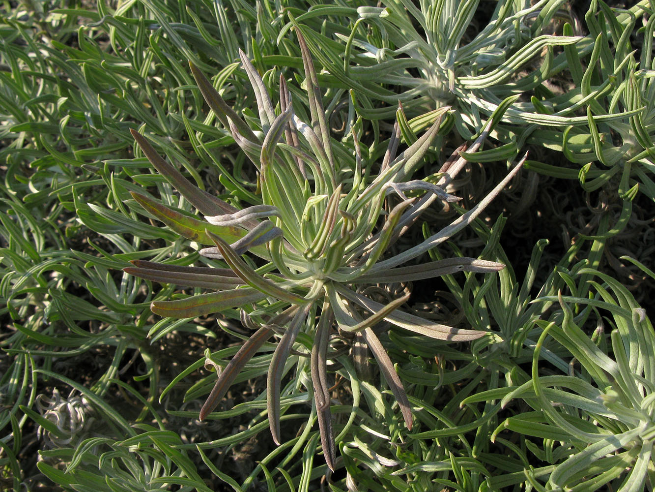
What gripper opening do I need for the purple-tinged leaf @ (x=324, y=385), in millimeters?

6 mm

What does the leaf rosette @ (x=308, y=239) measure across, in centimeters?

16.1 cm

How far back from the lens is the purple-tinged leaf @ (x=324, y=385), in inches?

12.6 in

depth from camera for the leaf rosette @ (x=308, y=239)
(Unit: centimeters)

34.2 cm

